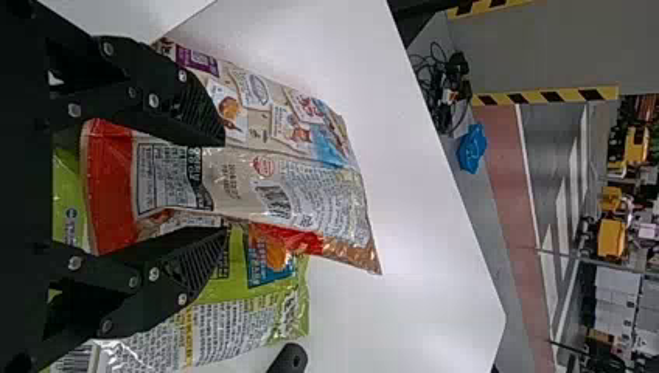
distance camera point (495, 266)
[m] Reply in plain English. Its depth is about 3.21 metres.
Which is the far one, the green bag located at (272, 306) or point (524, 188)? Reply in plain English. Probably point (524, 188).
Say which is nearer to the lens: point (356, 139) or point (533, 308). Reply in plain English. That would be point (356, 139).
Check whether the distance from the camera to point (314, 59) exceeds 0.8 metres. No.
